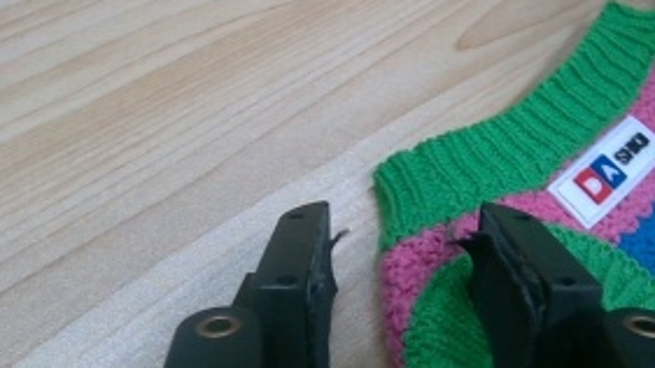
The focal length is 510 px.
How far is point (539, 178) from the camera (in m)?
0.115
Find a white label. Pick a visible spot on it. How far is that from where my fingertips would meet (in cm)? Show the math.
Where the fingertips would meet: pixel (413, 263), depth ≈ 11.2 cm
White label: pixel (595, 182), depth ≈ 12.3 cm
Ahead = object depth − fingertip depth = 12.3 − 11.2 = 1.1 cm
Right of the fingertips ≈ 4.6 cm
Down from the fingertips ≈ -1.9 cm
Total distance = √(ahead² + right² + down²) = √(1.1² + 4.6² + (-1.9)²) = 5.1 cm
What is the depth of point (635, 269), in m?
0.108
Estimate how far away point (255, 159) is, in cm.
12.3
